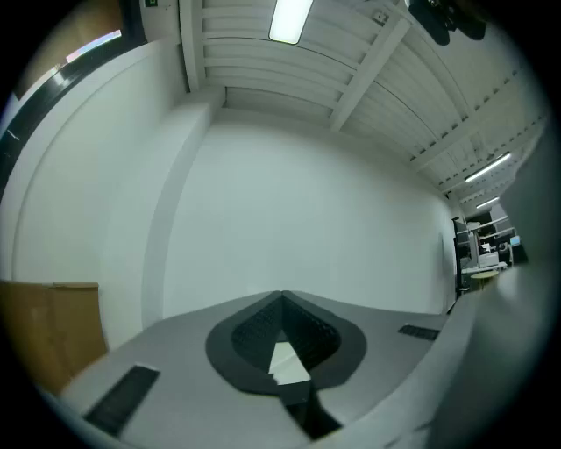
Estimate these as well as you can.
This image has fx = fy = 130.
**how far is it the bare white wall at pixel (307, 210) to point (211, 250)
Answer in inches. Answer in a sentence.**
The straight-line distance between the bare white wall at pixel (307, 210) and point (211, 250) is 29.7 inches.

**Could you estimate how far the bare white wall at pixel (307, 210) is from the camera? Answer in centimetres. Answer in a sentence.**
The camera is separated from the bare white wall at pixel (307, 210) by 103.4 centimetres.

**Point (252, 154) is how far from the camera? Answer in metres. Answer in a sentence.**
The estimated depth of point (252, 154) from the camera is 1.057 metres.

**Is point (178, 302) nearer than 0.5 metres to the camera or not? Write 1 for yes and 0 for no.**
0

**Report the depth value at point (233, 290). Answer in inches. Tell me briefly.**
Point (233, 290) lies at roughly 30.5 inches from the camera.

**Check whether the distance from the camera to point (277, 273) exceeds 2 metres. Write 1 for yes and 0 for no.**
0

